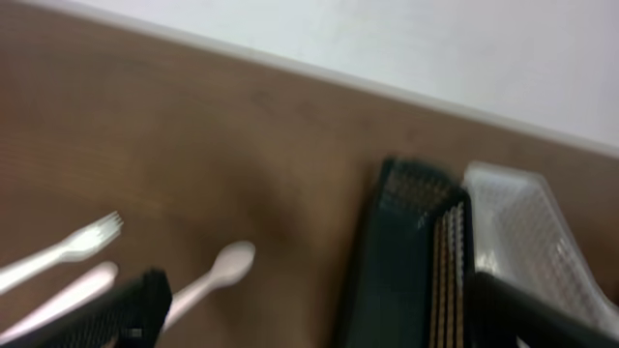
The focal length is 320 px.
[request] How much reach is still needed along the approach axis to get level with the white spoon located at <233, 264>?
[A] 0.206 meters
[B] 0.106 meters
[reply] A
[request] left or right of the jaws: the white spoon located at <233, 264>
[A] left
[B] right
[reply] A
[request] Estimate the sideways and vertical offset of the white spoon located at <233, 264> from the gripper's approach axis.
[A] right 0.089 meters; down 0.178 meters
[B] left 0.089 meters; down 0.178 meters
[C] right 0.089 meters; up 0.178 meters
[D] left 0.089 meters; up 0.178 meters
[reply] B
